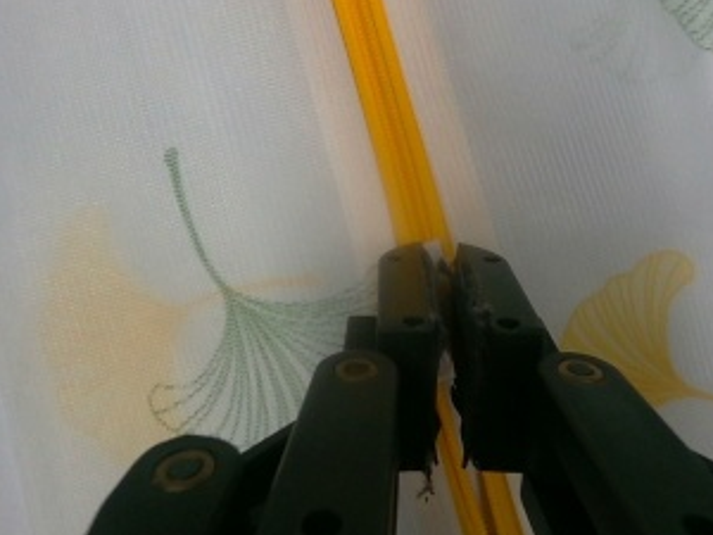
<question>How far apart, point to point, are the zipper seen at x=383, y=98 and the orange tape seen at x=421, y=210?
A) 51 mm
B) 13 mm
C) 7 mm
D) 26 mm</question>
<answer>D</answer>
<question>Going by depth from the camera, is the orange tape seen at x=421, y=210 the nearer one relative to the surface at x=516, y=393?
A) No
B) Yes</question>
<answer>A</answer>
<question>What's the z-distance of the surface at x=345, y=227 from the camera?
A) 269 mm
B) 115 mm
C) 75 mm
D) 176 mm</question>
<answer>B</answer>
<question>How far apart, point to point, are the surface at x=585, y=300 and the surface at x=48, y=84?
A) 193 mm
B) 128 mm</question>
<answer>B</answer>
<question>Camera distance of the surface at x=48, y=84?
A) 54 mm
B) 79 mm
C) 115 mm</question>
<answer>C</answer>
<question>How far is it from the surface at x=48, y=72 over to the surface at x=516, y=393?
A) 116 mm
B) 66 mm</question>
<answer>A</answer>
